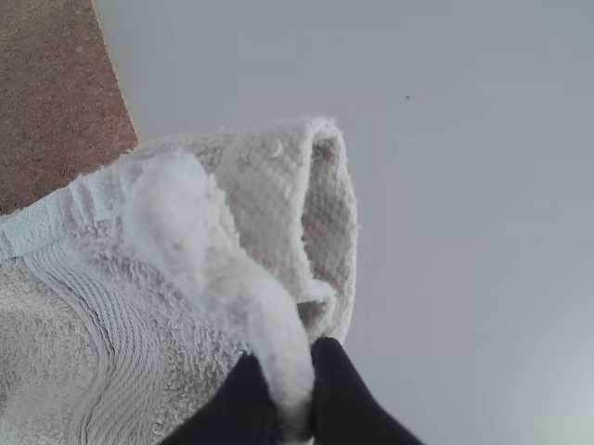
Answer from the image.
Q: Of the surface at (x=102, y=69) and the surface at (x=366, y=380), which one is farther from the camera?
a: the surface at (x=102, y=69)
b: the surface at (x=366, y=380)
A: b
